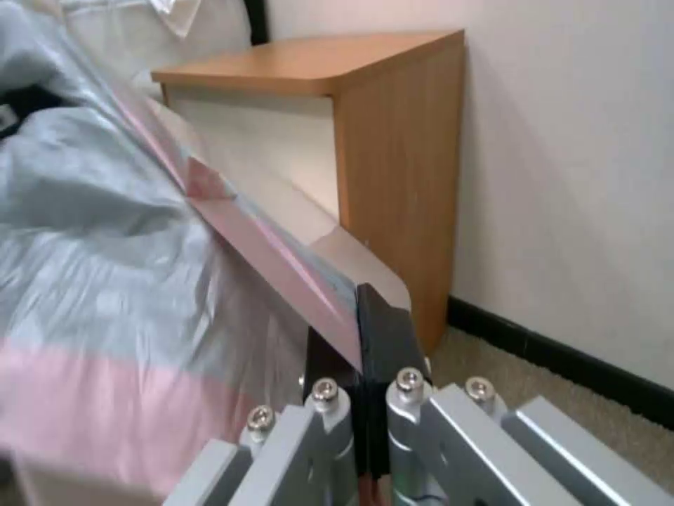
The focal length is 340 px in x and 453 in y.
Prompt: Is it the case that point (644, 457) lies farther from the camera than point (592, 391)? True or false?
Response: False.

Prompt: Is it the case that point (453, 53) lies farther from the camera than point (321, 365)? True or false?
Response: True.

Prompt: Is it the case that point (611, 249) lies farther from the camera than point (374, 168)? True or false?
Response: True.

Prompt: distance from camera to point (547, 169), in cm? Number only.
Response: 52.5

Prompt: Please give distance of point (644, 457) from point (453, 53). Measure in cm. Number only.
Response: 53.6

